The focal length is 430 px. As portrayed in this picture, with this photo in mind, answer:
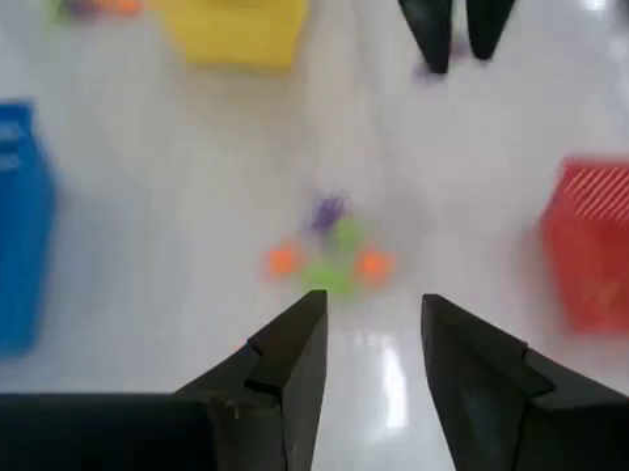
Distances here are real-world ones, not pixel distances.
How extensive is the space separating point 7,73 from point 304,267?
0.301 meters

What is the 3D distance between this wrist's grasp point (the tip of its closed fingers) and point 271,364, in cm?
4.8

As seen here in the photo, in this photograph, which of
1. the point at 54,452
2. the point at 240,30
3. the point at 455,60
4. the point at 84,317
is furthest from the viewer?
the point at 455,60

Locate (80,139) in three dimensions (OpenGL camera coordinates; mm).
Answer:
(-178, 73, -333)

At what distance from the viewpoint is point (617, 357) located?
10.18 inches

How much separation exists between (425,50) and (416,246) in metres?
0.130

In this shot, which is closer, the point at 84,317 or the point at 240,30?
the point at 84,317

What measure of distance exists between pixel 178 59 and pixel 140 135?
0.290 ft

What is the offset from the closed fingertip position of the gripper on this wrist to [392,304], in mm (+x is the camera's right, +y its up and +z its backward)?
(34, -26, -167)

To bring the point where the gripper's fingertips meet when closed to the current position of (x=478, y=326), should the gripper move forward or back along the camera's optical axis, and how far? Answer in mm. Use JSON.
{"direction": "back", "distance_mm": 27}

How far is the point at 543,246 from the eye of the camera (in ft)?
0.981

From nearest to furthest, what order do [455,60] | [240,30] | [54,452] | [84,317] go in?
[54,452] → [84,317] → [240,30] → [455,60]

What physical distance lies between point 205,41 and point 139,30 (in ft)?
0.324

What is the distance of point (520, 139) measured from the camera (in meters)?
0.350

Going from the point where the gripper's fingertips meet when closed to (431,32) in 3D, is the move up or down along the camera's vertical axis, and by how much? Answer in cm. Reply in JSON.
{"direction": "up", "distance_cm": 12.3}

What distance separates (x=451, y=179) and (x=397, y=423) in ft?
0.607

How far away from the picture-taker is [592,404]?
48 millimetres

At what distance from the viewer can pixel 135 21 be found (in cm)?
39.9

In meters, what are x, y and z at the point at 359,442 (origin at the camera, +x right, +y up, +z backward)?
(0.025, -0.114, -0.230)

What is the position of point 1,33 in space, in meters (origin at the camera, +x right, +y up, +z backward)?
(-0.272, 0.177, -0.385)

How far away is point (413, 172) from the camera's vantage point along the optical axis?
329mm

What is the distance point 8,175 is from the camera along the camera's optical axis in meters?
0.300

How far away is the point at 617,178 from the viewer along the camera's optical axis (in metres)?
0.268

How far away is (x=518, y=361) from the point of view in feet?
0.216

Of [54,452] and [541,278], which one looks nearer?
[54,452]

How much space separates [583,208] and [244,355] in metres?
0.304

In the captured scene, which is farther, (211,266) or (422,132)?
(422,132)
